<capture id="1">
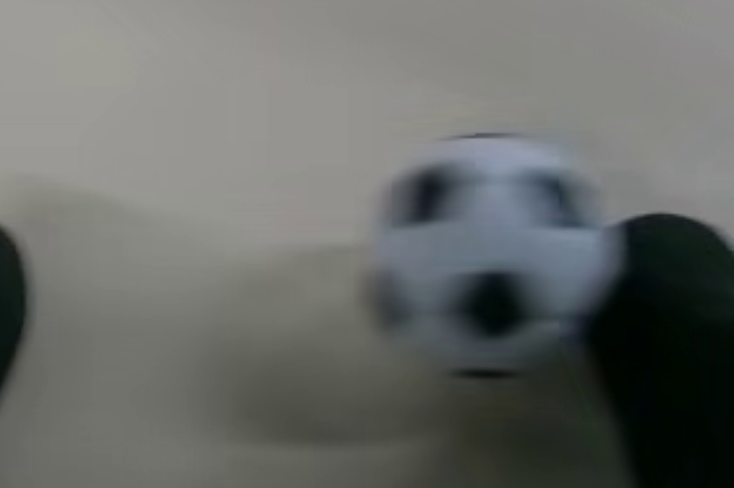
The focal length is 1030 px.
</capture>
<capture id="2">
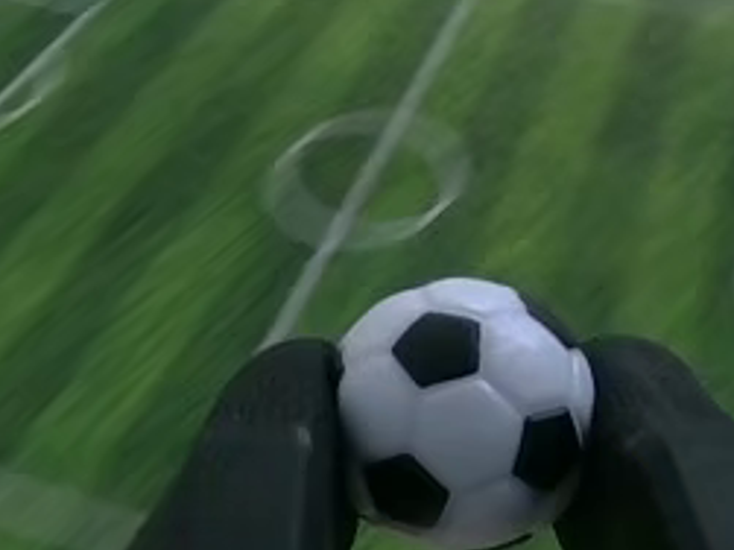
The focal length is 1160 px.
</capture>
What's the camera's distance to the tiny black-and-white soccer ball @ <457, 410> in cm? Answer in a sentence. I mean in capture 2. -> The distance between the lens and the tiny black-and-white soccer ball @ <457, 410> is 8.5 cm.
